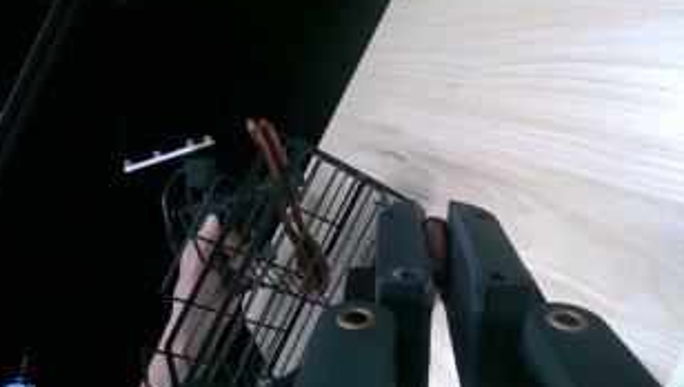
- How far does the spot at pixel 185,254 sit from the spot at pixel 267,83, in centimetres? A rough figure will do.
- ~74 centimetres
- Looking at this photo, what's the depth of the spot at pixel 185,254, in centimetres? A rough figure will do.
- ~49 centimetres
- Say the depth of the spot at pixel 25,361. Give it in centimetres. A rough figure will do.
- ~117 centimetres
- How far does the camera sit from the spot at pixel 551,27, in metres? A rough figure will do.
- ~0.36 metres
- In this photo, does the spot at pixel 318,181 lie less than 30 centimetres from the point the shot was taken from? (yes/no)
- no
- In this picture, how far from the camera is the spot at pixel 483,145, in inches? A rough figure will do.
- ~15 inches
